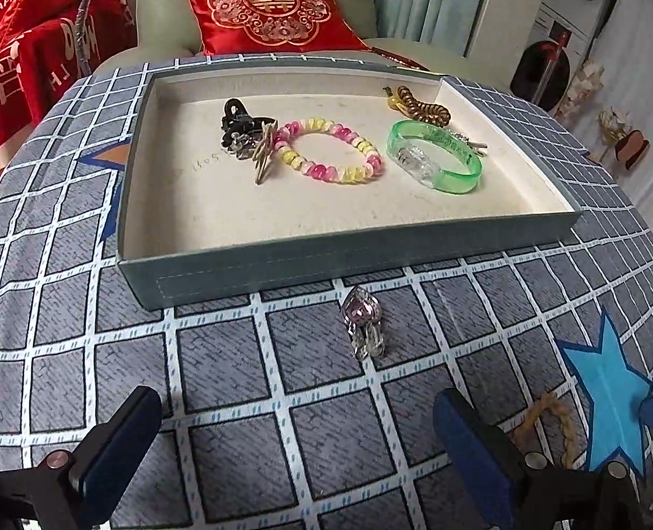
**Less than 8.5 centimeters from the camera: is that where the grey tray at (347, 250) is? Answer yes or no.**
no

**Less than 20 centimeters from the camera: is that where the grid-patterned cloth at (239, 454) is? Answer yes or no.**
yes

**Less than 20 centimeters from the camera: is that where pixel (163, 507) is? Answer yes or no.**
yes

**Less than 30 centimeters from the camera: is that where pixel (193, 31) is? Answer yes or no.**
no

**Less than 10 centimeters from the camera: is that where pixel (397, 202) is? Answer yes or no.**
no

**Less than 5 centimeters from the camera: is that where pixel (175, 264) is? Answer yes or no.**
no

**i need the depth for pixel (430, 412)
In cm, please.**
12.5

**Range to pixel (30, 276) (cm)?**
12.9

